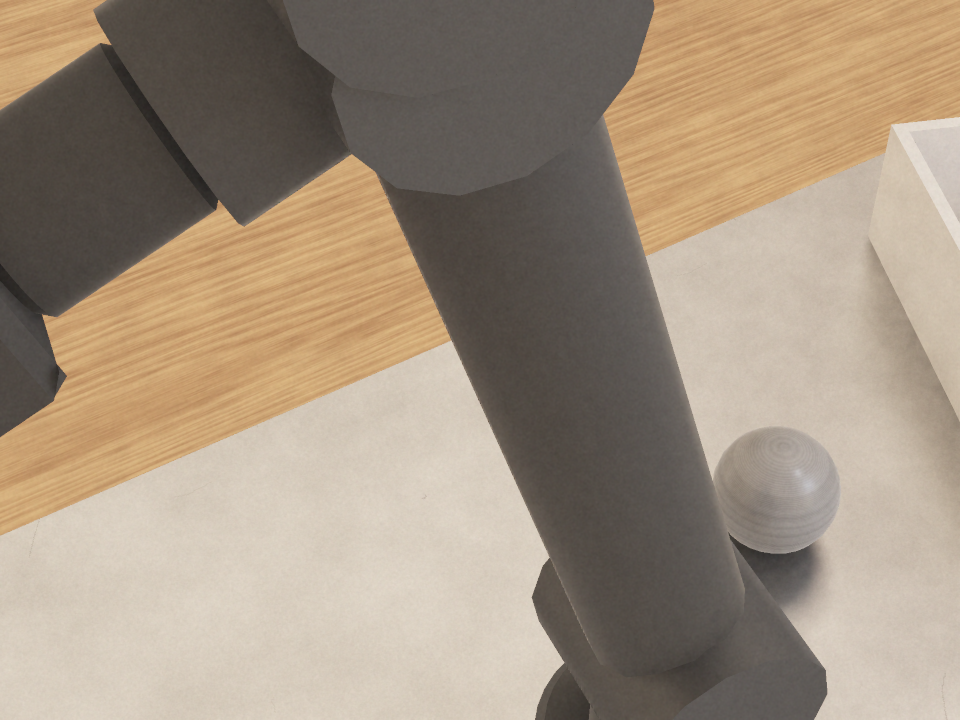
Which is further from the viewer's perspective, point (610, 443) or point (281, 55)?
point (610, 443)

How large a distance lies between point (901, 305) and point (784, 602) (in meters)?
0.208

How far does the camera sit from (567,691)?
2.456 feet

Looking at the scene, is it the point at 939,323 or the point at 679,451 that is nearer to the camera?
the point at 679,451

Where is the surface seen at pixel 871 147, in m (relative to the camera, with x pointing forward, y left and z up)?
(2.513, -0.527, 0.286)

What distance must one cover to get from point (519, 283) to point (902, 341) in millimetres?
503

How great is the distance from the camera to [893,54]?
8.735 ft

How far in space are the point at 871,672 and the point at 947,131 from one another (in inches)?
11.71

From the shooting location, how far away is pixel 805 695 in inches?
26.60

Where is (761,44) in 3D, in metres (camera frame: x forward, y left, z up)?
(2.676, -0.404, 0.453)

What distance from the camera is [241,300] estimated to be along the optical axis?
90.17 inches

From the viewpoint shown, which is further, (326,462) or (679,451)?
(326,462)

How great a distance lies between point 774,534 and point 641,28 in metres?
0.426

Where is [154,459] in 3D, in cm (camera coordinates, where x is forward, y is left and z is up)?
(210.6, 36.7, -11.2)

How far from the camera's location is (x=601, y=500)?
563 mm

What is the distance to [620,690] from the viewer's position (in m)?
0.662

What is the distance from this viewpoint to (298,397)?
217.6cm

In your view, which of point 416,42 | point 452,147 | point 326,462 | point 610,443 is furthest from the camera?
point 326,462

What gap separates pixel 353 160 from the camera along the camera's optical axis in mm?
2483

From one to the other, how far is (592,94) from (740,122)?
216.0 cm

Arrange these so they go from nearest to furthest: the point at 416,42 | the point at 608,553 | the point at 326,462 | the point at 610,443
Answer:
the point at 416,42 → the point at 610,443 → the point at 608,553 → the point at 326,462

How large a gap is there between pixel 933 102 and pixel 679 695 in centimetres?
207.5

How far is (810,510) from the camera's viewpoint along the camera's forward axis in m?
0.808
